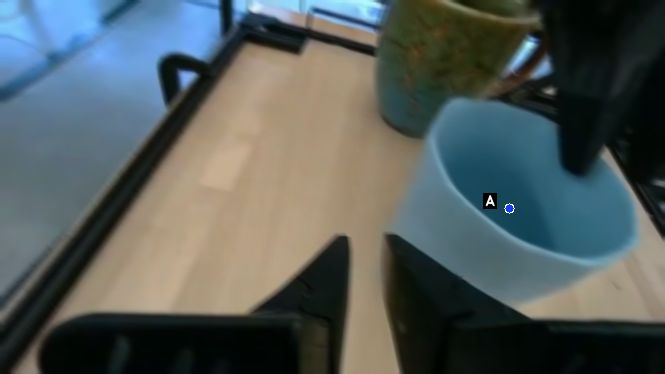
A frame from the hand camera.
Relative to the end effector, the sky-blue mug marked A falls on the right.
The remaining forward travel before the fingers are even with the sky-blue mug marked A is 3 inches.
